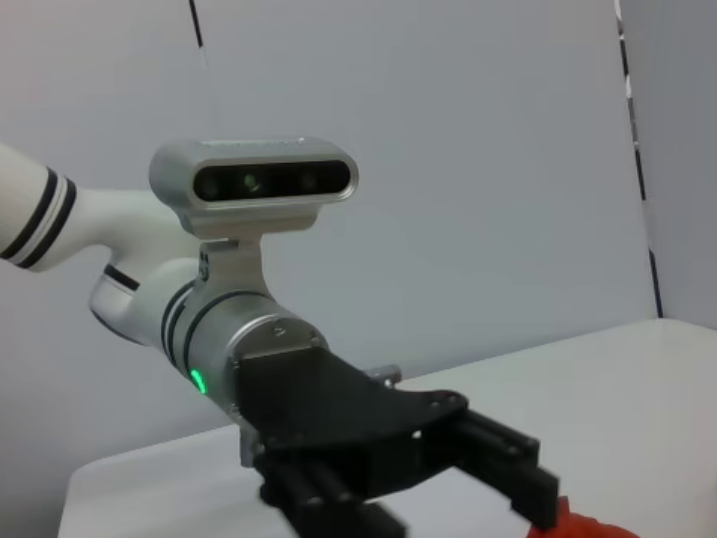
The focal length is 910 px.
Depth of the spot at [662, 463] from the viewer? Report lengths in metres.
Its depth is about 0.590 m.
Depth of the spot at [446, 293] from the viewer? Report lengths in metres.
Its depth is about 0.893 m.
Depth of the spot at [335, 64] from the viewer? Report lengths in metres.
Its depth is about 0.838 m.
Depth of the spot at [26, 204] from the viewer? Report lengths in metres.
Its depth is about 0.515 m.
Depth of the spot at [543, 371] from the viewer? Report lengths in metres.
Its depth is about 0.827 m.
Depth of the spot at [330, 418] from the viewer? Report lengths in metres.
Its depth is about 0.344 m.
